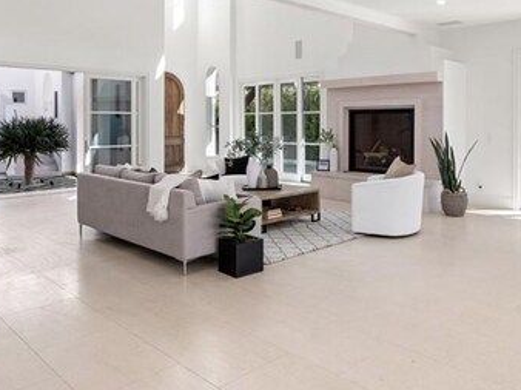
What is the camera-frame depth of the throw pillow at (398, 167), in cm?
605.7
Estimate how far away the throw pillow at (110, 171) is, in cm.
548.0
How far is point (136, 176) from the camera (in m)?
5.045
